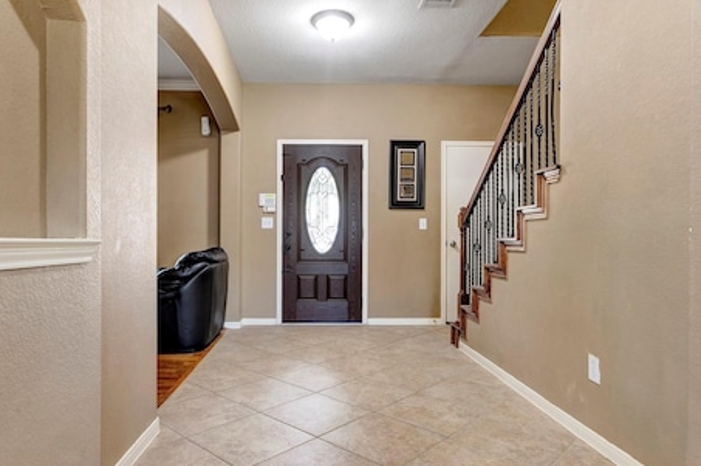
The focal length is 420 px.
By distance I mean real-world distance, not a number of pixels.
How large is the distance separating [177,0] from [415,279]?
3.56 metres

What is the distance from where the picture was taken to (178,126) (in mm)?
4868

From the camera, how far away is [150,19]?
1.97m

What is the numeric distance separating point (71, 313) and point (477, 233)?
3.36m

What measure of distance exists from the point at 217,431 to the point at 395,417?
3.18 ft

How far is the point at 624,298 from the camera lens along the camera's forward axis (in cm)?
193

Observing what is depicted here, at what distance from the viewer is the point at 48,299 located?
1.09 meters

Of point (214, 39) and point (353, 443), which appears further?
point (214, 39)

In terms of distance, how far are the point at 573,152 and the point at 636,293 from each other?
2.58 ft

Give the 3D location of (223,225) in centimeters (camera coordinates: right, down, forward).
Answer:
(-142, -8, 452)

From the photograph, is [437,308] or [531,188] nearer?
[531,188]

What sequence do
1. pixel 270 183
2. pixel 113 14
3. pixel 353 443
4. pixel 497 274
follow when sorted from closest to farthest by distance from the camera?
pixel 113 14 < pixel 353 443 < pixel 497 274 < pixel 270 183

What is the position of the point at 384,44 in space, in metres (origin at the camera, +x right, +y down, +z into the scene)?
(0.28, -1.69, 3.81)

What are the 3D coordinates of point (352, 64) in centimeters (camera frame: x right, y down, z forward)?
(-1, -169, 424)

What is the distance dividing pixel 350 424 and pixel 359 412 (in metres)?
0.17

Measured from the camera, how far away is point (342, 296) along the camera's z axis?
4787 mm

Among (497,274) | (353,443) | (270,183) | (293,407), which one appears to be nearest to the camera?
(353,443)

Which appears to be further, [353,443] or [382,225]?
[382,225]

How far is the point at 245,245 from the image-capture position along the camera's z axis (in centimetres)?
464

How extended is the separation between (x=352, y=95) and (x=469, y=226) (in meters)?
1.99

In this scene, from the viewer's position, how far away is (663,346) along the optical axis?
1.74 metres

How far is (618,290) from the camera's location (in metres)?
1.97

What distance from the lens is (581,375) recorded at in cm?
222
